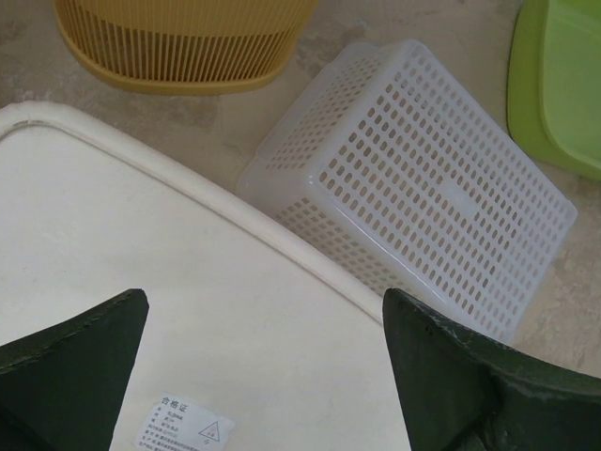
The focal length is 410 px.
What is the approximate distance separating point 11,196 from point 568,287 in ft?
2.196

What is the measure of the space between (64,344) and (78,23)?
1.095 ft

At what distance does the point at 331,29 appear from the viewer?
1.571 feet

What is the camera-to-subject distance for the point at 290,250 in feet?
0.792

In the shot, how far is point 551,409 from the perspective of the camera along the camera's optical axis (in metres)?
0.058

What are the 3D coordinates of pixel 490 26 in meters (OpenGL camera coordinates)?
(0.261, 0.273, -0.563)

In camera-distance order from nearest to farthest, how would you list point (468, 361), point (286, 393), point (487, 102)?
1. point (468, 361)
2. point (286, 393)
3. point (487, 102)

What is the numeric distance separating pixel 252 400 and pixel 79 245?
128mm

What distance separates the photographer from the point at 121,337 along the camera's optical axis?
0.122 meters

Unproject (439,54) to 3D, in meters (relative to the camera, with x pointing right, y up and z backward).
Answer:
(0.179, 0.222, -0.531)

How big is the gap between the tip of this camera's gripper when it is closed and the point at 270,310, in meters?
0.093

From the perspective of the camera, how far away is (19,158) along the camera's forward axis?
0.197 meters

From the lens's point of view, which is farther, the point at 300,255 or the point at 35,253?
the point at 300,255

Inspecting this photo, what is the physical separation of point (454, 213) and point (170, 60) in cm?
30.1

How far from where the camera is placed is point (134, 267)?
0.213m

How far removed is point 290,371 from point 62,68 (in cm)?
35.3

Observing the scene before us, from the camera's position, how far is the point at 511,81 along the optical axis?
1.781 ft

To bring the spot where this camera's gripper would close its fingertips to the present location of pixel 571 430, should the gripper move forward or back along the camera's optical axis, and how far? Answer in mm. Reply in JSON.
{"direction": "back", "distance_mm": 93}

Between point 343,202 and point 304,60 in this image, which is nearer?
point 343,202

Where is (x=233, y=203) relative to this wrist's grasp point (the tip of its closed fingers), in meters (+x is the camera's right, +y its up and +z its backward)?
(-0.026, 0.038, -0.084)

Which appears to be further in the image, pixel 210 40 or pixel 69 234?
pixel 210 40

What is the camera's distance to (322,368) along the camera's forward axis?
247 millimetres

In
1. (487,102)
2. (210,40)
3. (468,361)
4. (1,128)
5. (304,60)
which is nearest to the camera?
(468,361)

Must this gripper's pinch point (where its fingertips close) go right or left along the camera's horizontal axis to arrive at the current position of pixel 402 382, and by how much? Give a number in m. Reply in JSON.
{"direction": "right", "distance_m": 0.044}

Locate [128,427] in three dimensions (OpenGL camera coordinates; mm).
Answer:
(-92, -107, -209)

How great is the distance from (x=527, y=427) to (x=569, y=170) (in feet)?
2.037

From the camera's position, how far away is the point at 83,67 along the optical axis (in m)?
0.384
